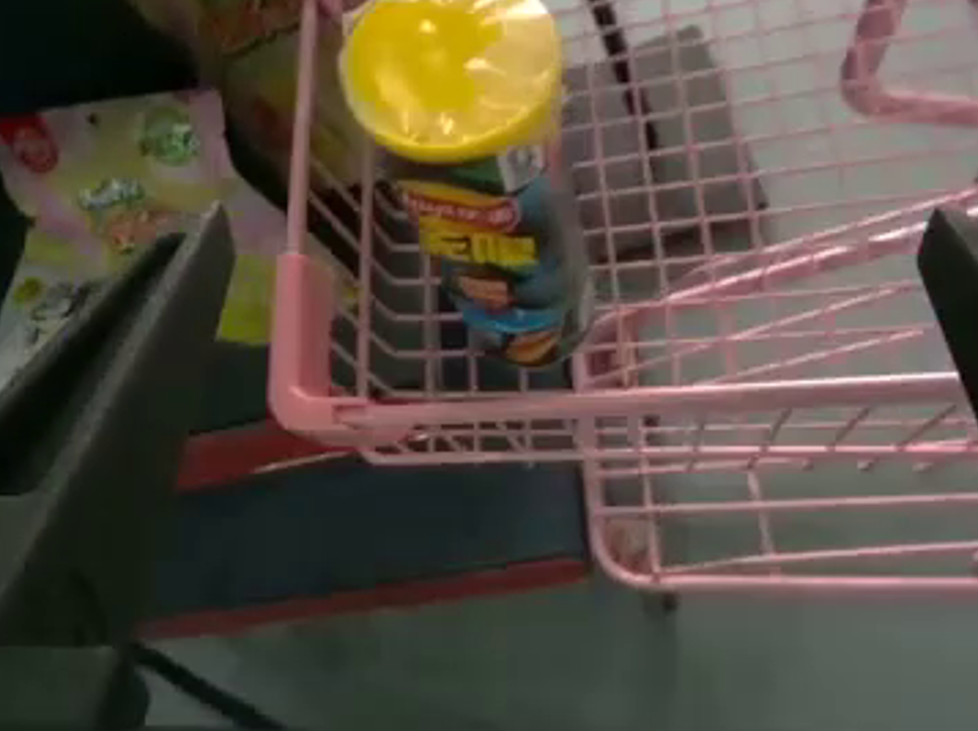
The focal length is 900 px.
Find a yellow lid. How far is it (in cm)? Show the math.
Location: (456, 45)
Opposite edges: (349, 95), (557, 35)
Span in the image = sqrt((557 - 349)^2 + (95 - 35)^2) = 216 px
Real span ≈ 6.6 cm
Distance = focal length * real span / span in the image = 900 * 6.6 / 216 = 27.5 cm
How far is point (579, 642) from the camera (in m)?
0.960
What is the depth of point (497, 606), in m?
0.998
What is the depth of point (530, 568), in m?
0.896
